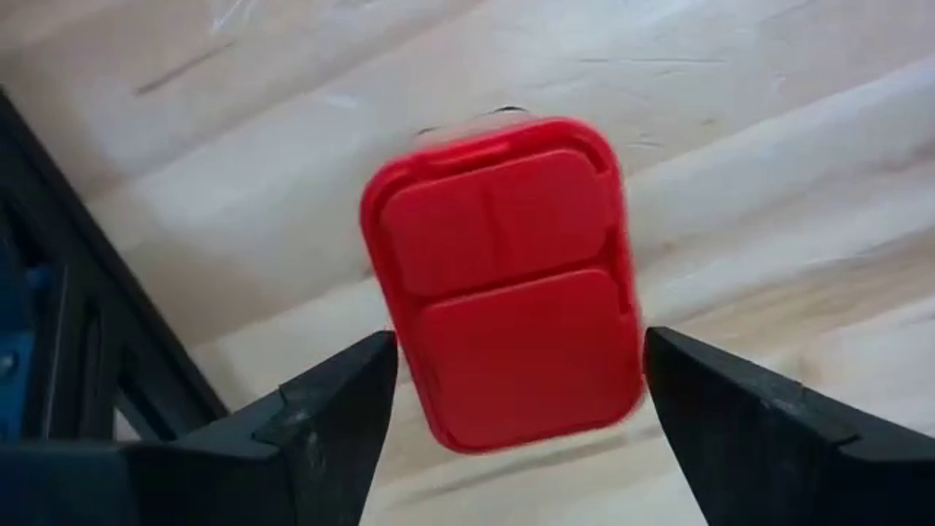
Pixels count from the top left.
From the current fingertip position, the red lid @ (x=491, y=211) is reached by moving 0.6 centimeters to the left, 3.5 centimeters up and 0.9 centimeters back.
